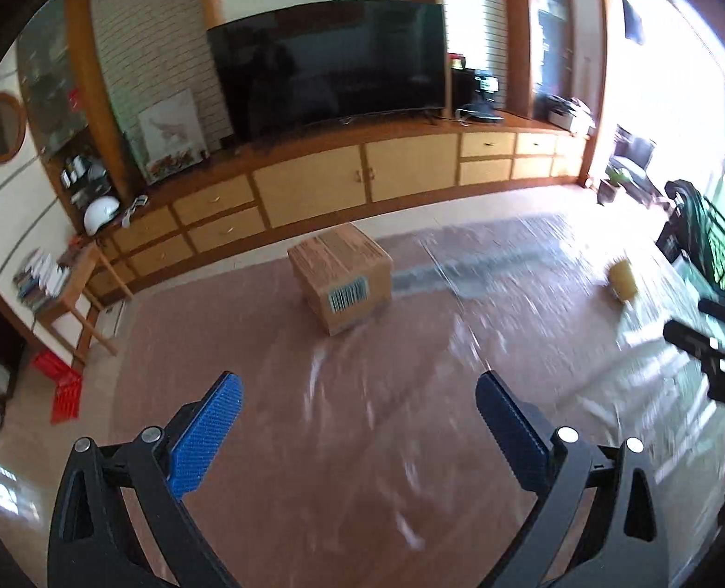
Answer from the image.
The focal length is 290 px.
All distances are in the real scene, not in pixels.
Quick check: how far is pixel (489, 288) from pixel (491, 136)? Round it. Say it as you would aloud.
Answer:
one hundred sixty-one centimetres
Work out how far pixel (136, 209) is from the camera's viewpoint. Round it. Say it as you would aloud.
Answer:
one hundred eleven centimetres
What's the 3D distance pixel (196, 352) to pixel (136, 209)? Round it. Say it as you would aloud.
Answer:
one hundred forty-nine centimetres
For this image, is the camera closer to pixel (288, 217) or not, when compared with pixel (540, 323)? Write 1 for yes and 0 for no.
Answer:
0
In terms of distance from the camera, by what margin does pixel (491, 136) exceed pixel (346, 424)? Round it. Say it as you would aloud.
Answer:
one hundred twenty centimetres
